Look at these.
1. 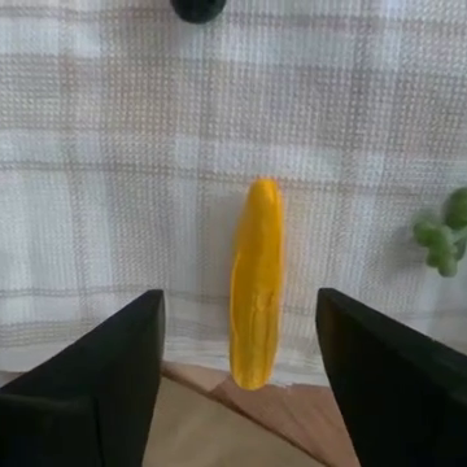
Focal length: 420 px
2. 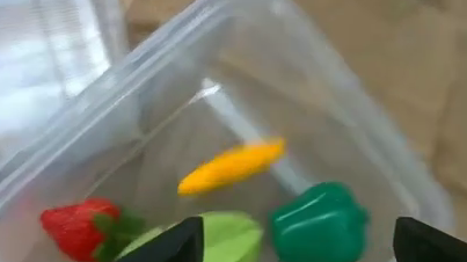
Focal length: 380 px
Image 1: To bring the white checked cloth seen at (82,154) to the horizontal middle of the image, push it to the right.
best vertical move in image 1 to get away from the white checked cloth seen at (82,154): down
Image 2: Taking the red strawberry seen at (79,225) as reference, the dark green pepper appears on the right side in the photo.
